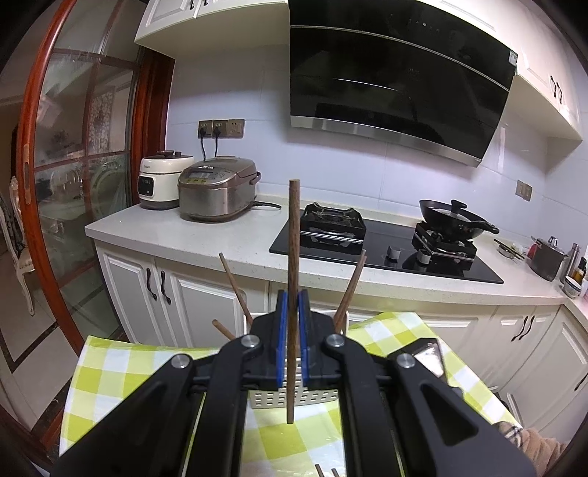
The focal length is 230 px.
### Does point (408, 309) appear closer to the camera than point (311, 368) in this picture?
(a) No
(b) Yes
(a) No

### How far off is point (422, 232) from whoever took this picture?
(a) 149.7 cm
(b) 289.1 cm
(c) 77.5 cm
(c) 77.5 cm

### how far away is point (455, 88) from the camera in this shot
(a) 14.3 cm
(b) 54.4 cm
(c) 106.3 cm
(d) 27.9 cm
(b) 54.4 cm

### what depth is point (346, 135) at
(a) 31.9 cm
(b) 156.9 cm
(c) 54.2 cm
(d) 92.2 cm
(d) 92.2 cm

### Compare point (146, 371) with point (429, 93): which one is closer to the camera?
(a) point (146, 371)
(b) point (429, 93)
(a) point (146, 371)

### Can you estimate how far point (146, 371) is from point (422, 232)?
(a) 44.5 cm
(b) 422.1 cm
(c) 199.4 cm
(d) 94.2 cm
(d) 94.2 cm

